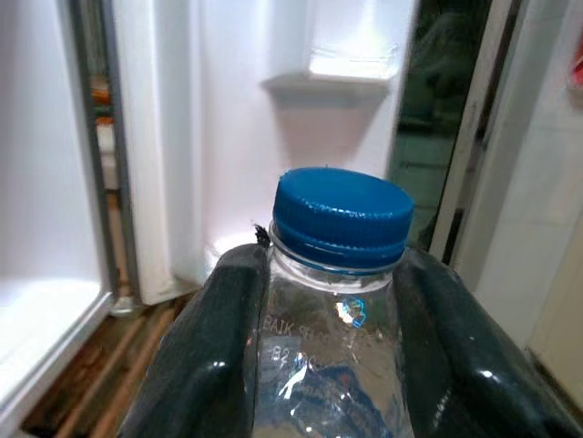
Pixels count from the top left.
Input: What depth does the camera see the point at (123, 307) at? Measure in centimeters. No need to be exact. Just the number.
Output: 43
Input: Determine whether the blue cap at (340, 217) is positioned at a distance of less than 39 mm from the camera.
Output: no
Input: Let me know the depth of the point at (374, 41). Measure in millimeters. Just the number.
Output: 441
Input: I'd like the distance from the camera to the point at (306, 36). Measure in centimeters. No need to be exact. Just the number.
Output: 35
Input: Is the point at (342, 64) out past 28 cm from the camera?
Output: yes
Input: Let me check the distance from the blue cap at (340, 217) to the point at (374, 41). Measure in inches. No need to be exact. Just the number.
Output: 17
